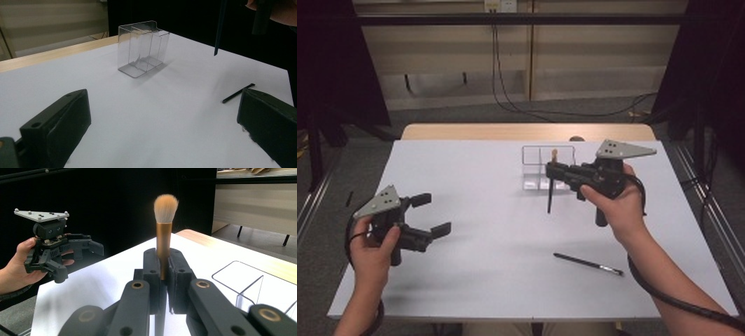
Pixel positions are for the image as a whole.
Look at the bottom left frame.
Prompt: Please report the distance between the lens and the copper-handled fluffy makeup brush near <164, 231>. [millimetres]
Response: around 89 mm

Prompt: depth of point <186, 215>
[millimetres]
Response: around 1477 mm

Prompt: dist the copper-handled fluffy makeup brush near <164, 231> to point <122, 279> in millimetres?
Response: around 356 mm

